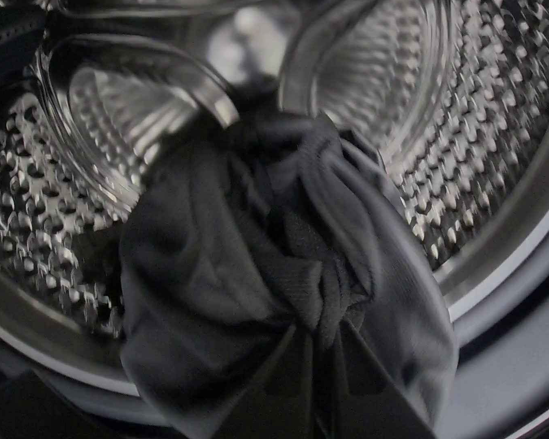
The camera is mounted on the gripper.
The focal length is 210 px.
Using depth, how far is the point at x=460, y=201 from the perforated steel drum @ x=497, y=96, in cm? Answer in JSON. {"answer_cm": 12.9}
6 cm — is the perforated steel drum @ x=497, y=96 closer than that to the camera? Answer in JSON. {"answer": false}
Measure how far the point at x=453, y=225 and the point at x=458, y=57 are from each other. (in cm) Answer in JSON. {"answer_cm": 21.9}
Camera-to-point at x=408, y=25 range, in cm? Answer in JSON. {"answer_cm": 16.7}
I want to know how far the point at x=445, y=212 is from the camera. (in cm) Answer in JSON. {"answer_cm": 20.0}
Looking at this photo, what's the depth of the point at x=460, y=201, in cm? Answer in JSON. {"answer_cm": 18.2}
What is the Euclidean distance between the point at x=445, y=212 and the point at x=287, y=91, in cm? Answer in JSON. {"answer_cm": 22.8}
